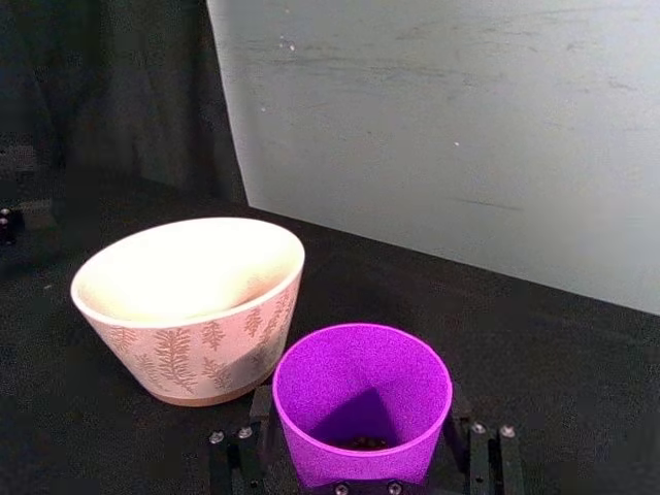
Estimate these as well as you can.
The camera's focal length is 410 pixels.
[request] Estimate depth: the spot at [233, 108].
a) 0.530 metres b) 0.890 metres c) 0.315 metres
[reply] b
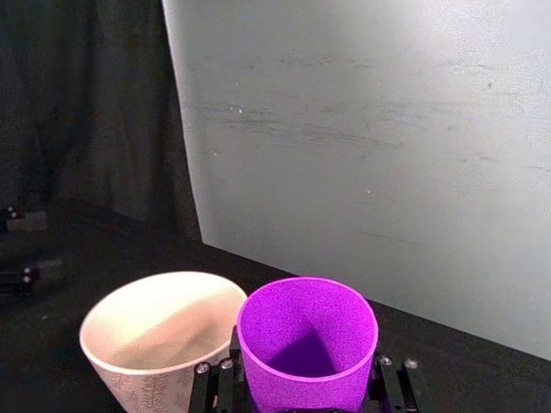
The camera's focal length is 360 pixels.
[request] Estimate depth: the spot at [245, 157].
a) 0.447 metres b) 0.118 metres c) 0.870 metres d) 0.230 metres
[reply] c
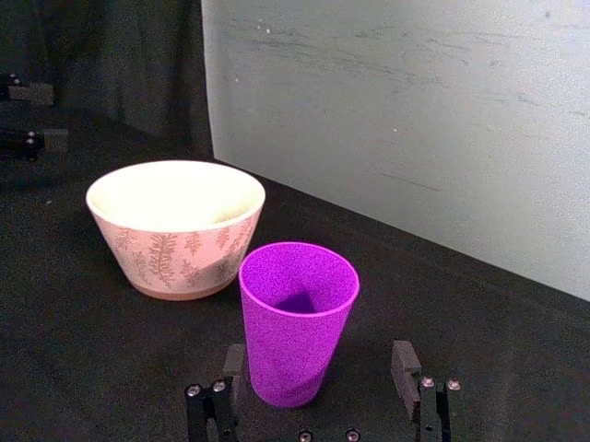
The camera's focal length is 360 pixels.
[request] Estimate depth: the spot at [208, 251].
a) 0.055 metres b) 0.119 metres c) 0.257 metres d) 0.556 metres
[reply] c
